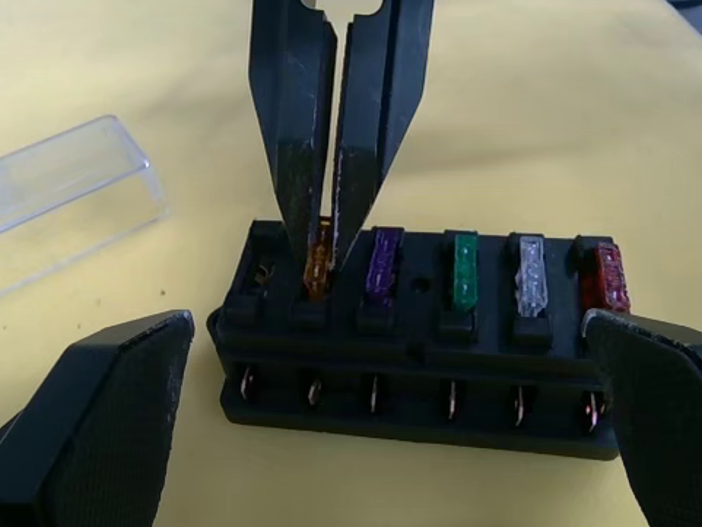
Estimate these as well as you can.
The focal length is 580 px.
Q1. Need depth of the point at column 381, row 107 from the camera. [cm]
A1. It's roughly 11.5 cm from the lens.

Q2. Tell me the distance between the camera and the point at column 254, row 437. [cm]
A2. Estimated at 14.6 cm.

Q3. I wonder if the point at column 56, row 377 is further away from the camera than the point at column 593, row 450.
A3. no

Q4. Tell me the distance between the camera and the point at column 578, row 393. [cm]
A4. 13.1 cm or so.

